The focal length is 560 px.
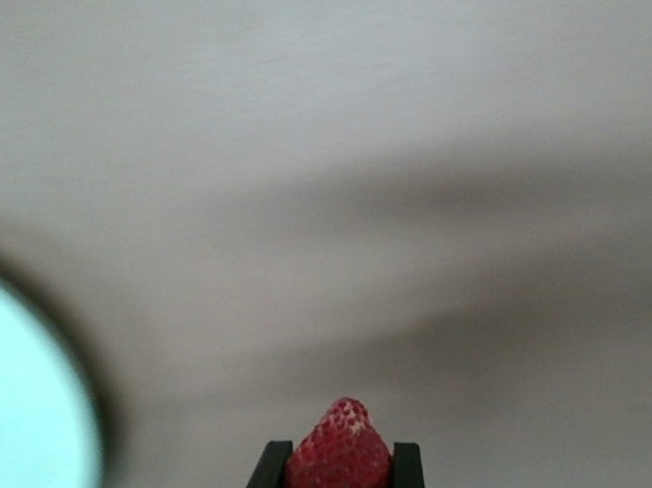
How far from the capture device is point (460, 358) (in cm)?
25.8

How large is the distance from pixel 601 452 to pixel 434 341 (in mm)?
103

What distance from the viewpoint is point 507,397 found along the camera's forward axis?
0.260 meters

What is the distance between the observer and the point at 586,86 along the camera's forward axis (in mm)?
219

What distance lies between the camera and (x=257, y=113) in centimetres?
24.3

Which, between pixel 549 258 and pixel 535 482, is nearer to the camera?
pixel 549 258

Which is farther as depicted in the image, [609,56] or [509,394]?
[509,394]

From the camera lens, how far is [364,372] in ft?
0.875

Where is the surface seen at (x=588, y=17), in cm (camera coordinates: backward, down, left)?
(-21.3, -9.0, -10.4)

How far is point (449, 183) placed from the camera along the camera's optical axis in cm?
23.8

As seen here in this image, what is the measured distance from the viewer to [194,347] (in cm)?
27.6

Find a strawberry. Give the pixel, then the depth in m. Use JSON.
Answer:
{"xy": [337, 467], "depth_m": 0.135}

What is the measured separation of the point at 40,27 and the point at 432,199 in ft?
0.592

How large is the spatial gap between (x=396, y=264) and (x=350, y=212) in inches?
1.23

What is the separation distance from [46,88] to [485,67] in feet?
0.615

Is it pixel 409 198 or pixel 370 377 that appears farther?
pixel 370 377

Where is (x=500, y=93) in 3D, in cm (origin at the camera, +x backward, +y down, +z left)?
(-22.5, -6.2, -7.2)

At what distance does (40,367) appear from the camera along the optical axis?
0.926ft
